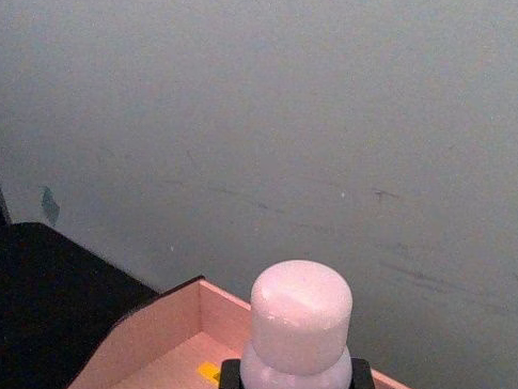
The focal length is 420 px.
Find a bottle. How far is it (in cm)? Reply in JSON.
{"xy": [295, 366], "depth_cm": 13.5}
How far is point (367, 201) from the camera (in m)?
0.34
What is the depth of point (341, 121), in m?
0.33
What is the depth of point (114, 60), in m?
0.48
